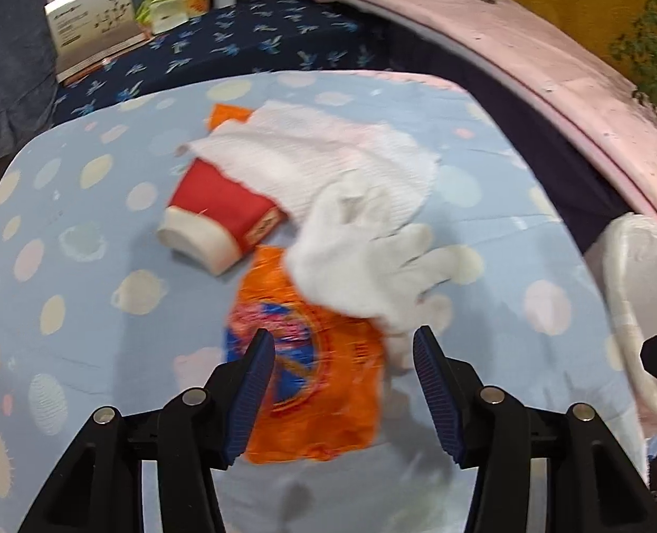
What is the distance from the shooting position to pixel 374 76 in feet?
1.16

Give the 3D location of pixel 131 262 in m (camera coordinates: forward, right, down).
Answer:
(0.207, -0.145, -0.001)

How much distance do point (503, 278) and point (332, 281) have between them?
0.450 feet

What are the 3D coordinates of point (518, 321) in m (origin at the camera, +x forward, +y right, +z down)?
(0.198, 0.133, 0.041)

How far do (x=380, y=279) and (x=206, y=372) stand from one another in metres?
0.12

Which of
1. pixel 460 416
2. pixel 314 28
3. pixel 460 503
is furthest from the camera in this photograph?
pixel 314 28

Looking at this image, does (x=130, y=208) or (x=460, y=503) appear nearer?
(x=460, y=503)

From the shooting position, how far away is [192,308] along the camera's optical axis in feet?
0.64

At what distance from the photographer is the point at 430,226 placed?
235 mm

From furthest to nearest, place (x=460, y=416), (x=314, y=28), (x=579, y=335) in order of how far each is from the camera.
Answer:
(x=314, y=28)
(x=579, y=335)
(x=460, y=416)

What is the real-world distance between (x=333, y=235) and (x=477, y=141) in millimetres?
220

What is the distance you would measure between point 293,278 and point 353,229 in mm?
49

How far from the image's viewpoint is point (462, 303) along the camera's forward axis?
20.5 cm

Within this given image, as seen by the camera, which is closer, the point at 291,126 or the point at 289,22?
the point at 291,126

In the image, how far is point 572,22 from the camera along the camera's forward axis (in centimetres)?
57.7

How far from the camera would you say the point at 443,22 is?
1.323ft

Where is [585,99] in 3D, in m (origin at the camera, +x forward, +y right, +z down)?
(0.342, 0.408, -0.260)

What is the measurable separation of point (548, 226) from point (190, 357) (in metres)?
0.30

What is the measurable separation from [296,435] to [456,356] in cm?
10.7

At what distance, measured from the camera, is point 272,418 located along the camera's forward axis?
0.509 feet

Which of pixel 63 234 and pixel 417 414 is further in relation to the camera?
pixel 63 234

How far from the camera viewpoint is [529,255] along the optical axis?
0.23 metres

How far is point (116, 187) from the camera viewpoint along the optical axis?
9.57 inches
